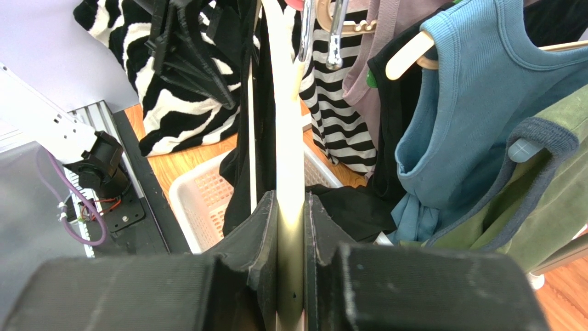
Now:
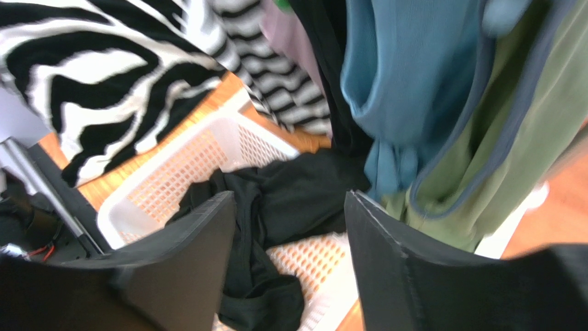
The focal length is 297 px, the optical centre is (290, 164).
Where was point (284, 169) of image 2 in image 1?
[326, 195]
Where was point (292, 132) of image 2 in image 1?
[336, 164]
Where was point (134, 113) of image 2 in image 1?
[210, 110]
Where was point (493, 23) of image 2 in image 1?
[513, 155]
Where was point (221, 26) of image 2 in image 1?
[312, 73]
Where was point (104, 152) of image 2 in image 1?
[177, 136]
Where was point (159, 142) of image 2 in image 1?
[221, 140]
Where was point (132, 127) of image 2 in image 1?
[205, 121]
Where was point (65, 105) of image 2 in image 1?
[162, 90]
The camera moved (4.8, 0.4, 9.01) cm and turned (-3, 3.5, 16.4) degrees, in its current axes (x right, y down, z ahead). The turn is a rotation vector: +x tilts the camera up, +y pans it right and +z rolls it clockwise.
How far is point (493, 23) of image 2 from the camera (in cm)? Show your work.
In image 1: (513, 155)
Lens distortion: small
With the camera's turn undone = (513, 155) rotated by (3, -3.5, -16.4) degrees = (475, 82)
Disparity in y = 82 − 23 = 59 px
Pixels from centre = 82 − 164 = -82 px
Depth = (focal length × move down − pixels from centre × move ahead) ÷ disparity = (297 × 0.4 − (-82) × 9.01) ÷ 59 = (118.8 − (-738.82)) ÷ 59 = 857.62 ÷ 59 = 14.5 cm
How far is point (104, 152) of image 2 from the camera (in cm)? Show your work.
In image 1: (177, 136)
Lens distortion: small
With the camera's turn undone = (177, 136) rotated by (3, -3.5, -16.4) degrees = (150, 156)
Disparity in x = 150 − 104 = 46 px
Pixels from centre = 150 − 290 = -140 px
Depth = (focal length × move right − pixels from centre × move ahead) ÷ disparity = (297 × 4.8 − (-140) × 9.01) ÷ 46 = (1425.6 − (-1261.4)) ÷ 46 = 2687 ÷ 46 = 58.4 cm
